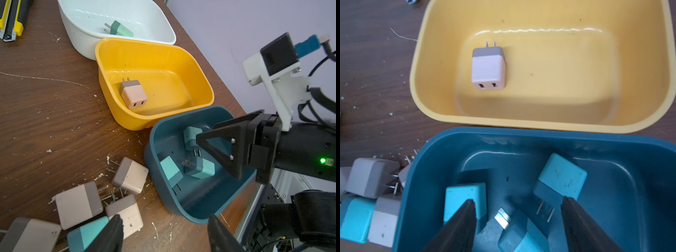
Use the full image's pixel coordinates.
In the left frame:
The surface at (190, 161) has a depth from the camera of 0.270 metres.
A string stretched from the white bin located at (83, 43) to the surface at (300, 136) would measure 0.352 metres.
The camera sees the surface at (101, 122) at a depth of 0.253 metres.
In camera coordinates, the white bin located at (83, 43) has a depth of 0.267 metres.
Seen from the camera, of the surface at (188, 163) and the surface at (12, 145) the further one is the surface at (188, 163).
